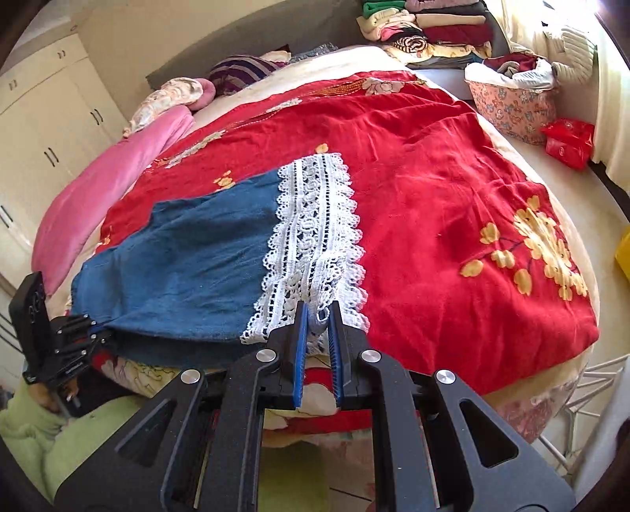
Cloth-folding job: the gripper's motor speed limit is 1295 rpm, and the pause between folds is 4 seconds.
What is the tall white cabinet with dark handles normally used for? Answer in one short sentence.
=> It is normally used for storing clothes and other household items.
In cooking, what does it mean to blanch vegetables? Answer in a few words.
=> Boil briefly, then cool in ice water
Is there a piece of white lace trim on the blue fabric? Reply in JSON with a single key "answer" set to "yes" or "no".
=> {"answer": "yes"}
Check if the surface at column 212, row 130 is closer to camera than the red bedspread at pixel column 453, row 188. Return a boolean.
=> False
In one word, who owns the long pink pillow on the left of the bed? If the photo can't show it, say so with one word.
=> Unknown
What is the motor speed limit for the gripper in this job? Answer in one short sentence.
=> The gripper's motor speed limit is 1295 rpm.
